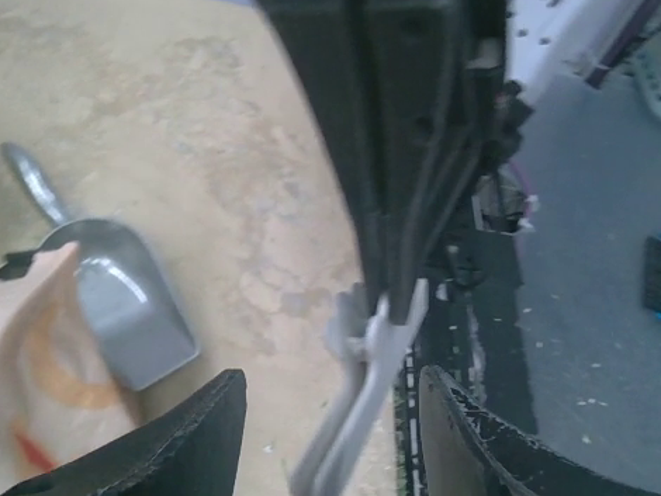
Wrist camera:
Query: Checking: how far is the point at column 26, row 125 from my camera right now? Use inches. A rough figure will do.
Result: around 20in
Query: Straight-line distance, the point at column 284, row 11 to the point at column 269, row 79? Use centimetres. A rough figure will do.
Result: around 49cm
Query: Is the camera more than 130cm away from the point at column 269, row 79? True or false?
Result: false
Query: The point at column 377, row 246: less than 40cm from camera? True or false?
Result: true
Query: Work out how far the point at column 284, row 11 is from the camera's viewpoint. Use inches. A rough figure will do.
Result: around 6in
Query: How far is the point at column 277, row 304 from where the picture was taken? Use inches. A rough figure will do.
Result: around 18in
